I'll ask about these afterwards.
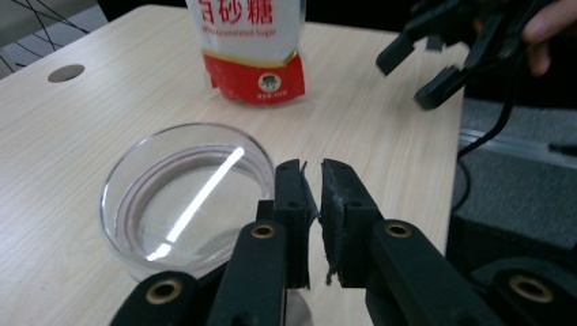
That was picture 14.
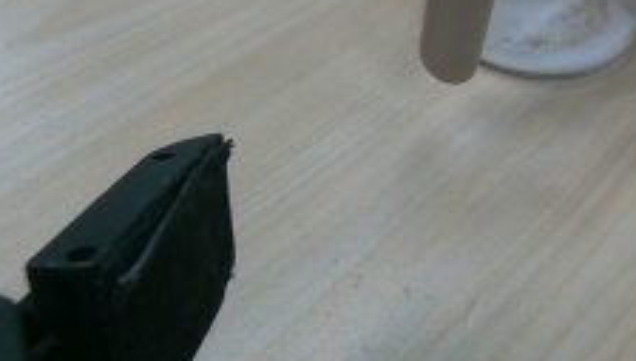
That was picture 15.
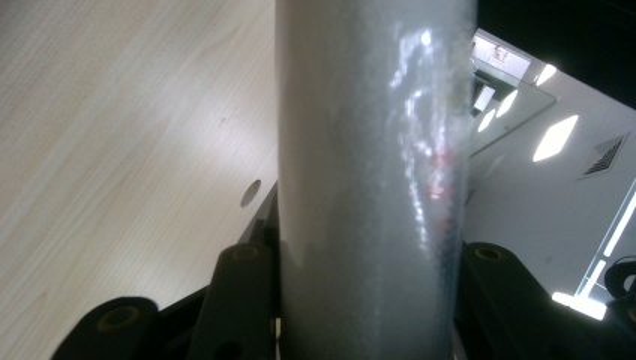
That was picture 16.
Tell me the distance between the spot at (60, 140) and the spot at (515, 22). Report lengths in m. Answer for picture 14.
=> 0.448
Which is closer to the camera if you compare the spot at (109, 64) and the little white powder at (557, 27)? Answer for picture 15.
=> little white powder at (557, 27)
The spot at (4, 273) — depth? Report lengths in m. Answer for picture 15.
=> 0.165
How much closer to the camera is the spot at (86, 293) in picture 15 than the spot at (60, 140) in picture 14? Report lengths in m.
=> 0.254
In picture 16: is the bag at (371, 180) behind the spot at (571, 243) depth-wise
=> no
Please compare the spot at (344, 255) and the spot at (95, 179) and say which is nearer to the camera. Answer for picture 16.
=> spot at (344, 255)
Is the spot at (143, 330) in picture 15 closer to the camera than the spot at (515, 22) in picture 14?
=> yes
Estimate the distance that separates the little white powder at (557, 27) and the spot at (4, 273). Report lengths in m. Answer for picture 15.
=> 0.165
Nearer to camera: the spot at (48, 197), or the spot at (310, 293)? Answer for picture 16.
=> spot at (310, 293)
